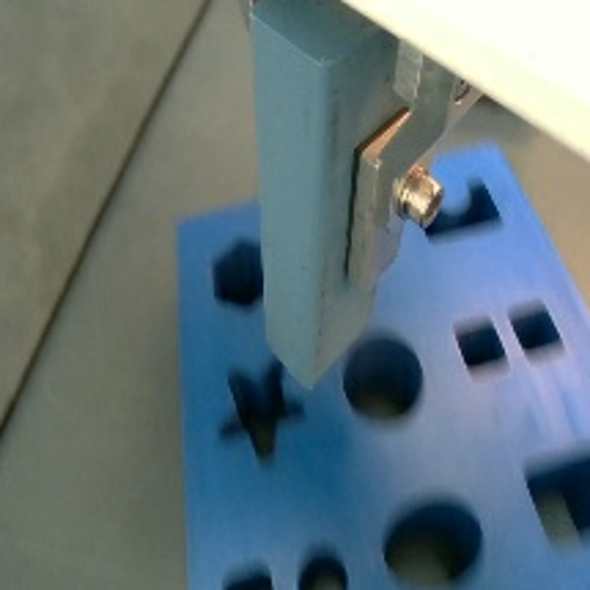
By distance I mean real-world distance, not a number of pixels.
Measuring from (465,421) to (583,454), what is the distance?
0.187 ft

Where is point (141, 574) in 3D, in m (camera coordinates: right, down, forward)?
(-0.087, 0.119, 0.240)

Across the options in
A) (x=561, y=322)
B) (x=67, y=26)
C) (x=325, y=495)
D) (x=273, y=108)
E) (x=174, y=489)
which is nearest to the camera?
(x=273, y=108)

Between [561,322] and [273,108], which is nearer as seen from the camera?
[273,108]

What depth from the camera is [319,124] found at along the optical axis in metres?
0.110

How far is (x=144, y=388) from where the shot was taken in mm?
295

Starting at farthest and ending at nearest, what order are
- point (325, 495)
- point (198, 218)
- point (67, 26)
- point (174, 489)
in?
point (67, 26)
point (198, 218)
point (174, 489)
point (325, 495)

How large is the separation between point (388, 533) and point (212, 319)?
13.0 cm

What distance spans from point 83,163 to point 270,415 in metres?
0.238

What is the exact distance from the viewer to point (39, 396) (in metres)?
0.298

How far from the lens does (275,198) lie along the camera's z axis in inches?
5.40

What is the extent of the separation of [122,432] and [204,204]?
159mm

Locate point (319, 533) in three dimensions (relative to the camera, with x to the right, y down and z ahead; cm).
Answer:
(1.1, 8.2, 19.4)

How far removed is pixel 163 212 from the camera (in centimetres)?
37.2

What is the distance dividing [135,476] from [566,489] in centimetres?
25.2

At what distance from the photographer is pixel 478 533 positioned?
0.191 m

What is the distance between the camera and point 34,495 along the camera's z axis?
266mm

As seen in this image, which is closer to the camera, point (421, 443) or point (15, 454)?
point (421, 443)

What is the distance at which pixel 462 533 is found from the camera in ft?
0.681

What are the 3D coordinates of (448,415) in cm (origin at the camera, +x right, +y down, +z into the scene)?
(7.8, 4.6, 21.4)

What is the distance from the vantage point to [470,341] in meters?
0.246

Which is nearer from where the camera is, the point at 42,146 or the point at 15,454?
the point at 15,454

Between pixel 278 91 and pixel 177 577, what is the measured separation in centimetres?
21.0
